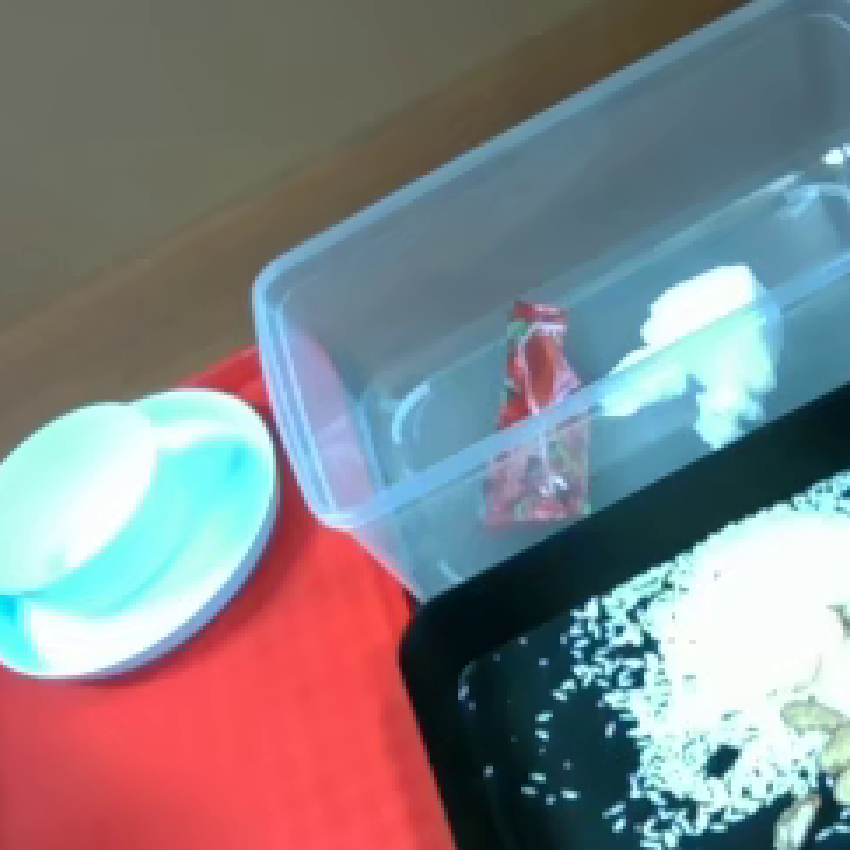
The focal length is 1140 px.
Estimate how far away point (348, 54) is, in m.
0.746
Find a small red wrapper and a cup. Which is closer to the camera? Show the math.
Small red wrapper: at (540, 477), depth: about 45.9 cm
Cup: at (75, 533), depth: about 55.2 cm
Depths: 45.9 < 55.2
Closer: small red wrapper
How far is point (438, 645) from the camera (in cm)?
48.5
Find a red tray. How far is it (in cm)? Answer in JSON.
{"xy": [190, 809], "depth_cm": 50.7}
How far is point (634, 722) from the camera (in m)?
0.459
